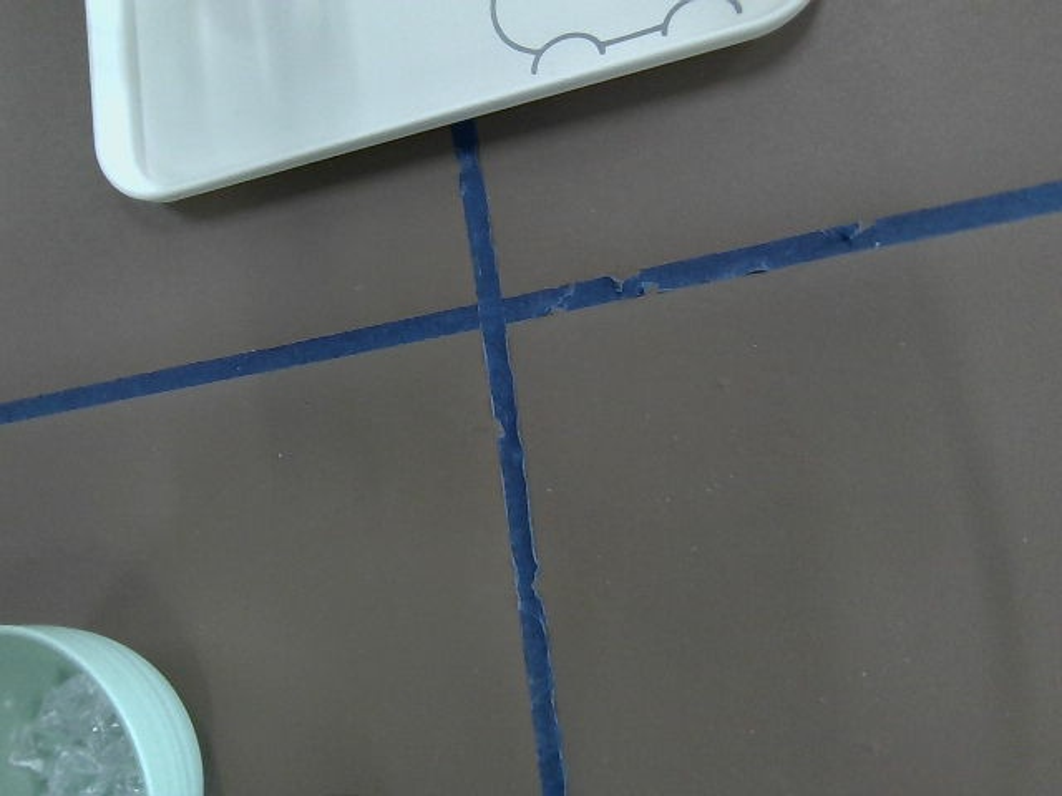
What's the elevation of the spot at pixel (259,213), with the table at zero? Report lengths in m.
Approx. 0.000 m
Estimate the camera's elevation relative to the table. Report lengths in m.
Approx. 0.277 m
